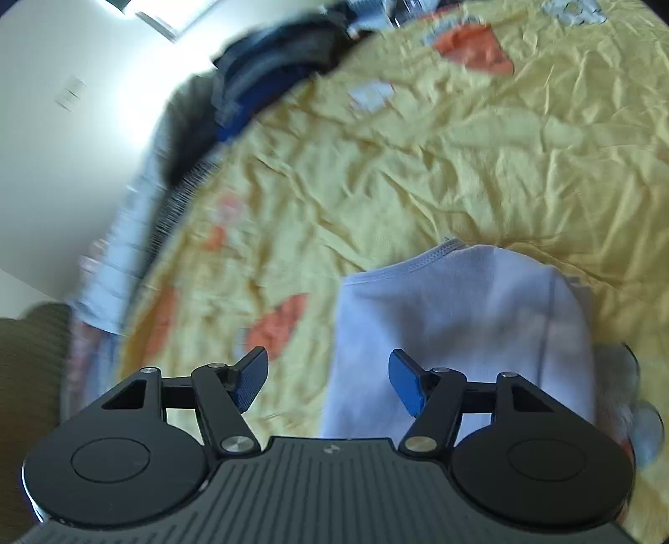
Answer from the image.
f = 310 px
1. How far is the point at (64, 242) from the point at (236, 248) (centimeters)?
About 181.6 cm
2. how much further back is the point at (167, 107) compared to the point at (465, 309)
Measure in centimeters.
About 56.4 cm
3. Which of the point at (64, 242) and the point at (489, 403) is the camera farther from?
The point at (64, 242)
